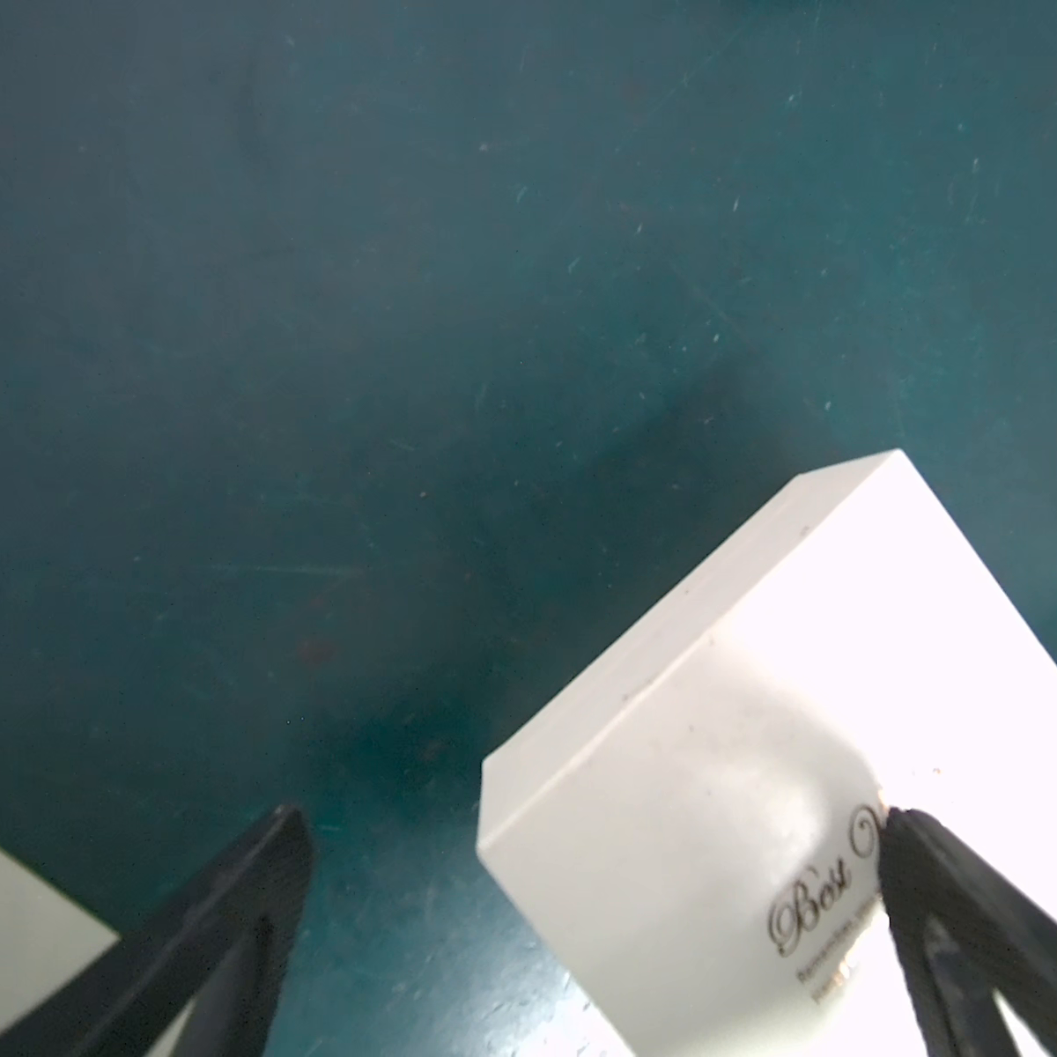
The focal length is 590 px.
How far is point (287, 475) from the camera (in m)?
0.12
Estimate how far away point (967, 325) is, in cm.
13.8
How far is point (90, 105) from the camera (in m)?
0.11
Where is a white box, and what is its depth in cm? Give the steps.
Location: (837, 676)
Endpoints: (587, 992), (1051, 661)
Size in pixels = sqrt((1051 - 587)**2 + (992 - 661)**2) = 570 px
Physical size ~ 8.7 cm
Depth = focal length * physical size / size in pixels = 590 * 8.7 / 570 = 9.0 cm
